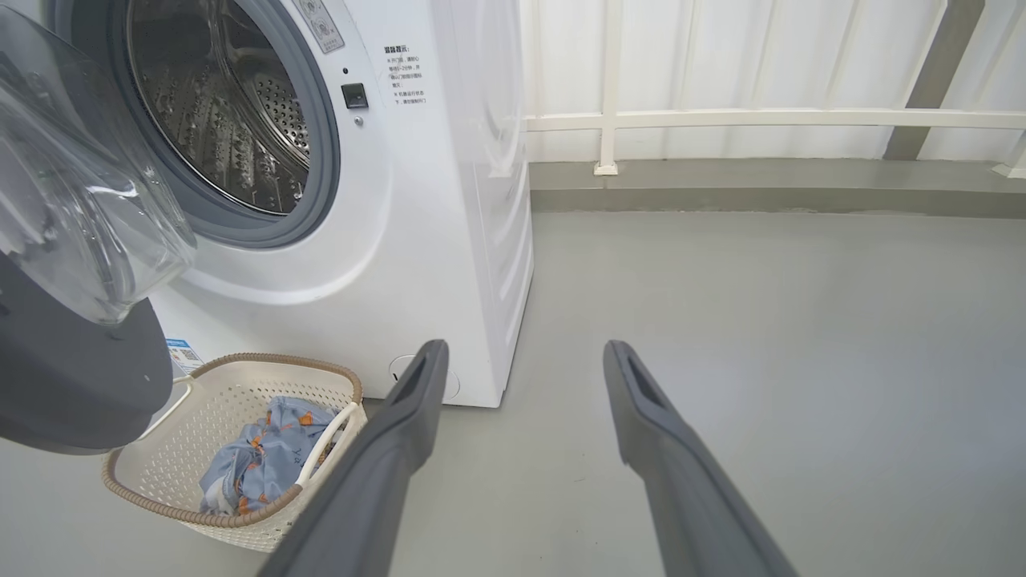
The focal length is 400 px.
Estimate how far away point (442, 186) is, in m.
0.382
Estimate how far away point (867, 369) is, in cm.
59.5
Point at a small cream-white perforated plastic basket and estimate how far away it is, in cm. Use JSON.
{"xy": [155, 470], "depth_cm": 47.9}
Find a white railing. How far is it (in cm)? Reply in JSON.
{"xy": [603, 121], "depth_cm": 109.3}
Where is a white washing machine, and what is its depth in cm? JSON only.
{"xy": [325, 109], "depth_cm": 37.3}
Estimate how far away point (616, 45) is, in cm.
100.5
